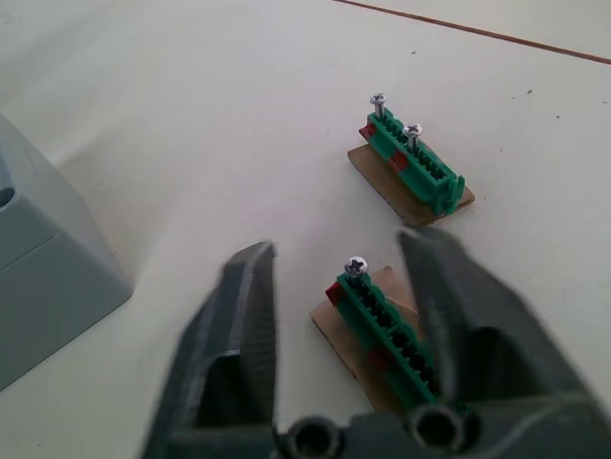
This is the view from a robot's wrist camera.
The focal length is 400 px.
point [223, 177] camera range = 6 inches
point [35, 266] observed depth = 4 inches
measured depth of point [390, 320] = 4 inches
sensor-to-point [338, 394] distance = 5 inches
point [369, 228] distance from viewpoint = 6 inches
depth to point [157, 216] = 6 inches
real distance point [223, 177] to point [390, 320] = 4 inches
